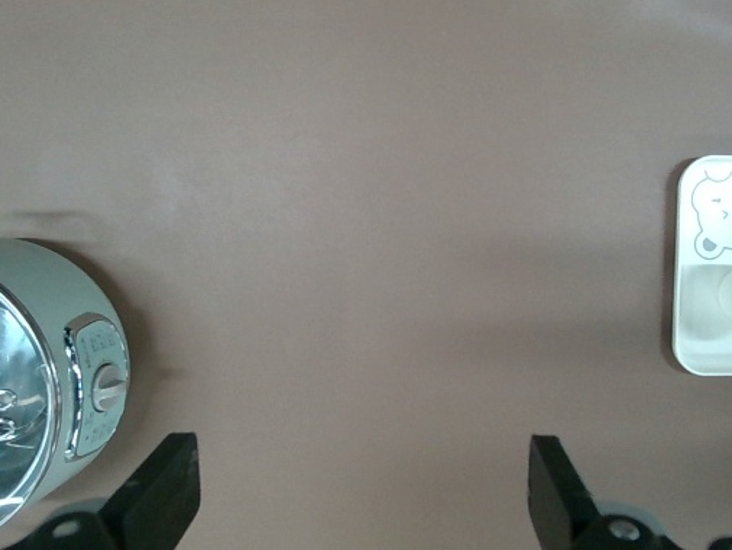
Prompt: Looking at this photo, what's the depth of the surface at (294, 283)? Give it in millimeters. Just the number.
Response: 572

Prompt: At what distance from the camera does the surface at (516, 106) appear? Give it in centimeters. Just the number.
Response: 54.7

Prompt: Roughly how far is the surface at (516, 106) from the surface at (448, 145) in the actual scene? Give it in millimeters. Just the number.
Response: 79

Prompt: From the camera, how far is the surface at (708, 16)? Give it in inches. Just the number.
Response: 20.9

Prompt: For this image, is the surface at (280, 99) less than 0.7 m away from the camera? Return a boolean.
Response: True

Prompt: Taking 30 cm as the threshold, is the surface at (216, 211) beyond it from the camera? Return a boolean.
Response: True

